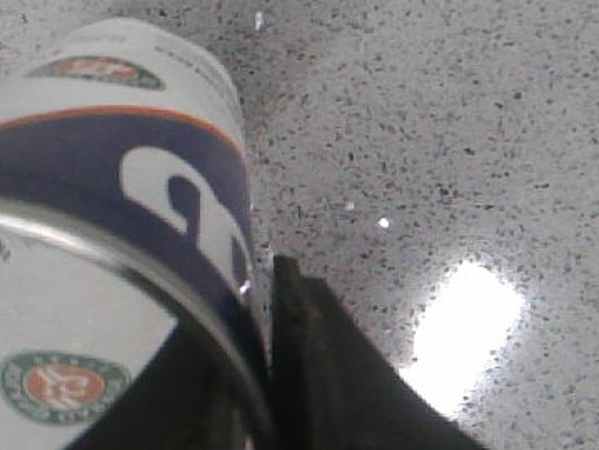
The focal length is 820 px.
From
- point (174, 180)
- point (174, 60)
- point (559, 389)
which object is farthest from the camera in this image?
point (559, 389)

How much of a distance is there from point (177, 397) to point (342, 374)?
0.70 inches

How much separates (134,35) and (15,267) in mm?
79

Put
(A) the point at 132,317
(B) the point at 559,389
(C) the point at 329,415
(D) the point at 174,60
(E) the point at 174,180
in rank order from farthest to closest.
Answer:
(B) the point at 559,389, (D) the point at 174,60, (A) the point at 132,317, (E) the point at 174,180, (C) the point at 329,415

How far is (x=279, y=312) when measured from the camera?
114mm

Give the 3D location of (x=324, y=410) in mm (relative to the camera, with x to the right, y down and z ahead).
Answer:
(2, 18, 84)

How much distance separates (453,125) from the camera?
0.30 meters

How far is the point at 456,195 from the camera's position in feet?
0.97

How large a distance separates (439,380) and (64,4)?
19.5 centimetres

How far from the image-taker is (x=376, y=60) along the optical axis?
0.30 meters

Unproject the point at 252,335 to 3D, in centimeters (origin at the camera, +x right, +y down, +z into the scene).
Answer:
(-0.6, 1.4, 10.7)

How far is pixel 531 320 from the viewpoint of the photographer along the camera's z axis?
0.29 m

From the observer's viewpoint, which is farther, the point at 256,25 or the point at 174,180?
the point at 256,25

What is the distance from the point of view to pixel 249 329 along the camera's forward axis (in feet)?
0.35

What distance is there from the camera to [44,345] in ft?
0.53

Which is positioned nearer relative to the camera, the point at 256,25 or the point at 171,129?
the point at 171,129

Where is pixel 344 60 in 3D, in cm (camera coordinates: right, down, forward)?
(1.7, -6.1, 29.9)

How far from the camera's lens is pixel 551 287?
0.960 feet

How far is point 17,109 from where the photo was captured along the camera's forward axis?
0.13 meters

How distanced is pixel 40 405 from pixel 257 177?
154mm

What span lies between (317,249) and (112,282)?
0.14 meters

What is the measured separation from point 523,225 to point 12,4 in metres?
0.21

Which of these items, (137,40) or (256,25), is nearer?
(137,40)
